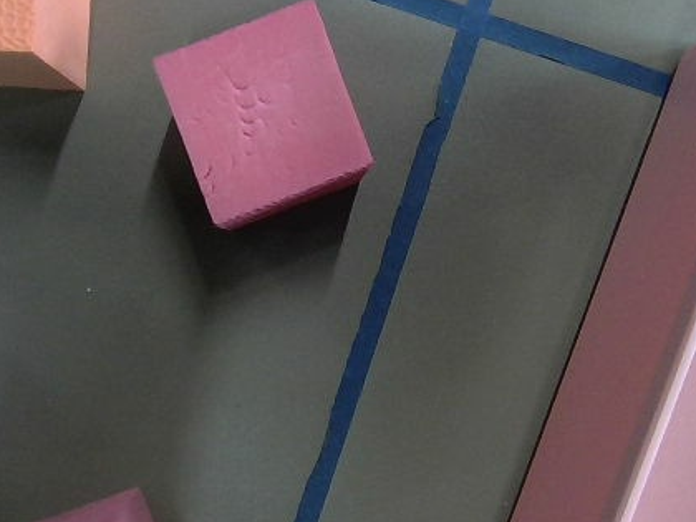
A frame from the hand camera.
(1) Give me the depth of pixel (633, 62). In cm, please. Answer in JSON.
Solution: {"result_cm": 32.9}
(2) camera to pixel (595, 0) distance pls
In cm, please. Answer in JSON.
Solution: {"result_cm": 32.7}
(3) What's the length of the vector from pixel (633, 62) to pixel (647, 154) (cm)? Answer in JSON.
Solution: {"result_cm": 3.9}
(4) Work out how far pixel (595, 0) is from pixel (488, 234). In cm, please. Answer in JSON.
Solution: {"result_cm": 10.7}
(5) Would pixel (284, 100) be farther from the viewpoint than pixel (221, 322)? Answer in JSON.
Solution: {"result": false}
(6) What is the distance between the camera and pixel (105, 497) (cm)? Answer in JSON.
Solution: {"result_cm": 32.0}
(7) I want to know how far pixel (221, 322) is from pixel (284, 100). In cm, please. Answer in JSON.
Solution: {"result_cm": 10.4}
